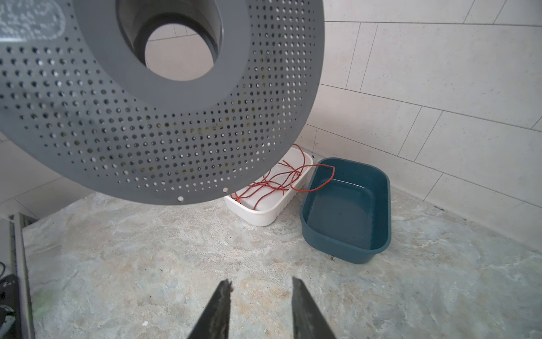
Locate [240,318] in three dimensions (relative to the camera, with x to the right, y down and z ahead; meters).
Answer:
(-0.033, 0.209, 0.314)

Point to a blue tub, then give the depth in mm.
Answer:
(346, 252), 339 mm

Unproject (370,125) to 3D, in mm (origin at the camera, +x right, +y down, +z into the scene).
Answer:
(292, -143, 505)

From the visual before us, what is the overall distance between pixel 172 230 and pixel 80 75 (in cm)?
39.6

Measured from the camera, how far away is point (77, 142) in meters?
0.102

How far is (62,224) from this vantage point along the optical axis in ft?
1.545

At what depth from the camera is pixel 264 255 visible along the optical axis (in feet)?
1.282

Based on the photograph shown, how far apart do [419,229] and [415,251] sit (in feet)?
0.192

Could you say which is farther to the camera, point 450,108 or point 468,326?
point 450,108

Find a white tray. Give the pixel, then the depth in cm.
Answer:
(264, 217), 39.9 cm

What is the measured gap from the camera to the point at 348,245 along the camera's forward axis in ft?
1.064

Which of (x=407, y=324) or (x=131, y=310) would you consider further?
(x=131, y=310)

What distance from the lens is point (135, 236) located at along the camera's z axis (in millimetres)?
436

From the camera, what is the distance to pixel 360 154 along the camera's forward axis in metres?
0.561

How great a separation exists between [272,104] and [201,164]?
6.1 cm

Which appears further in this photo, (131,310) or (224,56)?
(131,310)

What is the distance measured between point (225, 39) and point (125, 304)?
0.421 meters

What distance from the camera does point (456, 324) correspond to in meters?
0.298

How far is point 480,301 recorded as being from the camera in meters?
0.318

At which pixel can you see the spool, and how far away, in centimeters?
(147, 132), 11.0 centimeters
